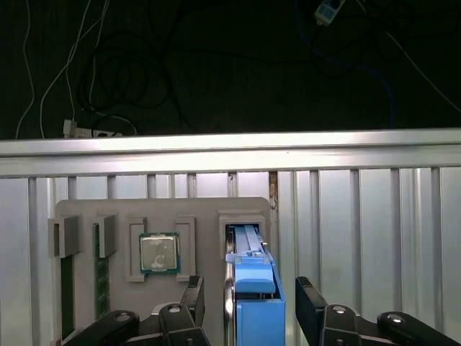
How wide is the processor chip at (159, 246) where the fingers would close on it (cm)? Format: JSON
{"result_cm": 3.4}

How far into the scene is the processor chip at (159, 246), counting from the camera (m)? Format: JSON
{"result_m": 0.259}

